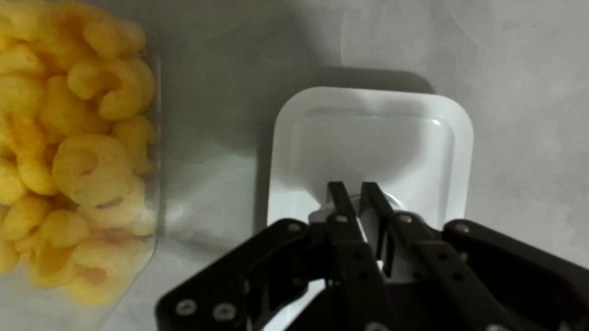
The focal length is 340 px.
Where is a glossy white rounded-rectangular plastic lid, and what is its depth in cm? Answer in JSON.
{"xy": [368, 142], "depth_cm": 20.8}
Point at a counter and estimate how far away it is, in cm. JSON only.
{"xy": [212, 137], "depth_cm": 20.7}
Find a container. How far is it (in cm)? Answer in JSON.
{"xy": [50, 302], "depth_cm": 22.5}
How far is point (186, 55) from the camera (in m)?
0.198
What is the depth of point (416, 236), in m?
0.115
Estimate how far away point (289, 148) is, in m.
0.206
